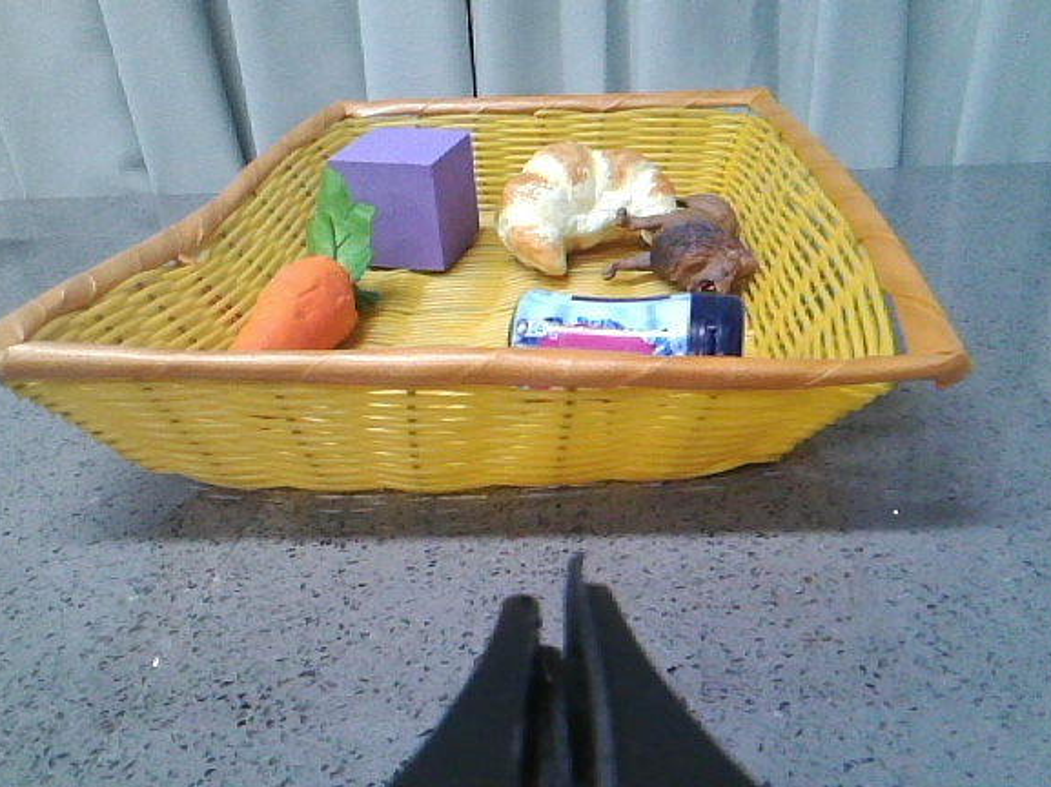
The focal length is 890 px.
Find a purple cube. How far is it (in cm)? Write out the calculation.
Location: (405, 195)
Edges: (402, 128), (402, 268)
Span in the image = 268 − 128 = 140 px
Physical span ≈ 8.1 cm
Depth = focal length × physical span ÷ span in the image = 890 × 8.1 ÷ 140 = 51.5 cm
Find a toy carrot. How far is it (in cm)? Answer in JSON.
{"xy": [301, 303], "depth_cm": 37.6}
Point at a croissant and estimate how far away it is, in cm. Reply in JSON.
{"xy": [585, 195], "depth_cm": 48.2}
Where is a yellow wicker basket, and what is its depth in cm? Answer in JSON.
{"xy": [456, 427], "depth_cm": 26.3}
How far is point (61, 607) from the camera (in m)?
0.262
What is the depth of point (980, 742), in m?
0.202
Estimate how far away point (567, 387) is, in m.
0.247
